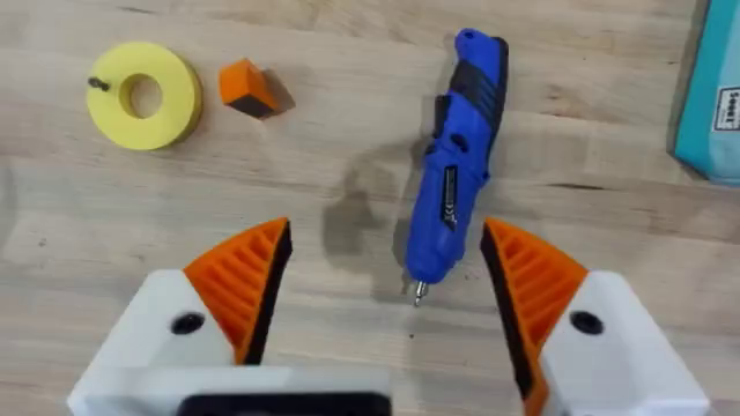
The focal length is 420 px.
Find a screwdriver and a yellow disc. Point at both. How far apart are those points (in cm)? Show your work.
Screwdriver: at (459, 162), depth ≈ 32.7 cm
Yellow disc: at (143, 95), depth ≈ 36.1 cm
Offset in the image plane ≈ 27.0 cm
Depth offset = 36.1 - 32.7 = 3.4 cm
Distance = sqrt(offset in the image plane^2 + depth offset^2) = sqrt(27.0^2 + 3.4^2) = 27.2 cm
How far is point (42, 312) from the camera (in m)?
0.378
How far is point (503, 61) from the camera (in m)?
0.331
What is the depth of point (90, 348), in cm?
38.2
